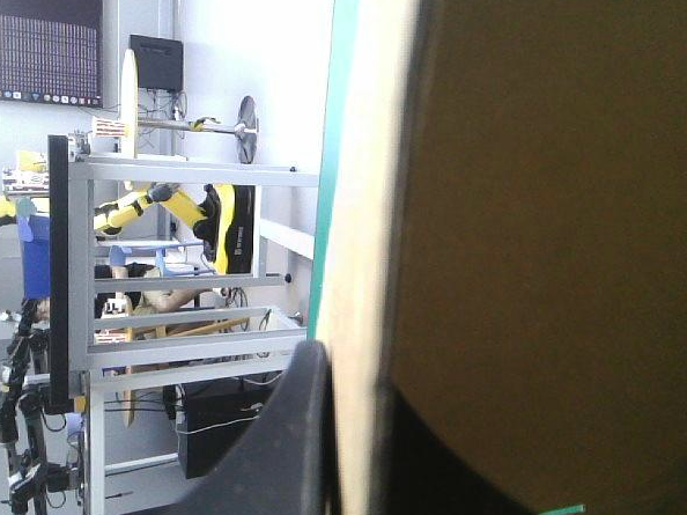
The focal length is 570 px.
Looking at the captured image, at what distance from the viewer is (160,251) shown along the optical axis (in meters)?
4.536

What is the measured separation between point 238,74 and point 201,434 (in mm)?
2346

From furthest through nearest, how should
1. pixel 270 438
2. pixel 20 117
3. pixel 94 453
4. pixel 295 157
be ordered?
pixel 20 117
pixel 295 157
pixel 94 453
pixel 270 438

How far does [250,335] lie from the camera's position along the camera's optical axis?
2.255m

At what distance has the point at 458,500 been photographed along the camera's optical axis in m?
0.067

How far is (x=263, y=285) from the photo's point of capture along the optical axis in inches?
133.75

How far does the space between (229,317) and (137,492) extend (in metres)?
1.024

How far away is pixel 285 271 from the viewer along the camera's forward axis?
10.870 ft

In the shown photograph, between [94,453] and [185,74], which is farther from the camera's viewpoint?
[185,74]

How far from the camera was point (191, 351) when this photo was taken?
2100 millimetres

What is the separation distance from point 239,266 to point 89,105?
9.011ft

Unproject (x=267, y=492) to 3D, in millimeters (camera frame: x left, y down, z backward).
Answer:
(9, 28, -69)

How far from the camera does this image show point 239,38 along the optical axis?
3749 millimetres

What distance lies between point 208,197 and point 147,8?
284.6cm

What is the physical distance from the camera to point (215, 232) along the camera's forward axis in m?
3.618

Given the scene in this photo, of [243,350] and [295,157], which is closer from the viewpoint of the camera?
[243,350]

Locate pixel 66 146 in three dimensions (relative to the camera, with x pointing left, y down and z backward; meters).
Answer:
(0.772, -0.311, -1.581)
